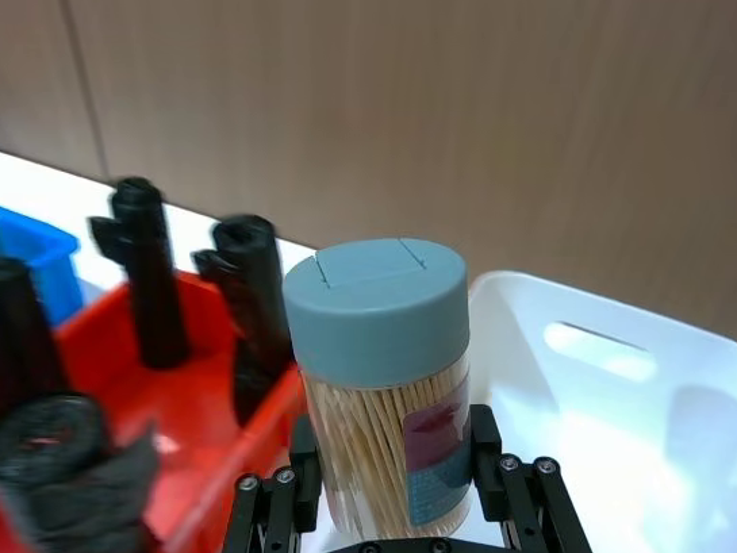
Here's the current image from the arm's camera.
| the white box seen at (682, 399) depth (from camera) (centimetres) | 37.9 |
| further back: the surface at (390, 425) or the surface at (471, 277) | surface at (471, 277) |
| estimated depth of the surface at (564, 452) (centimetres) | 40.9 |
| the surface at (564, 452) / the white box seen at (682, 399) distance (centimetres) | 9.4 |
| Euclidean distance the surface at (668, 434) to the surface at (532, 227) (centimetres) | 20.6 |
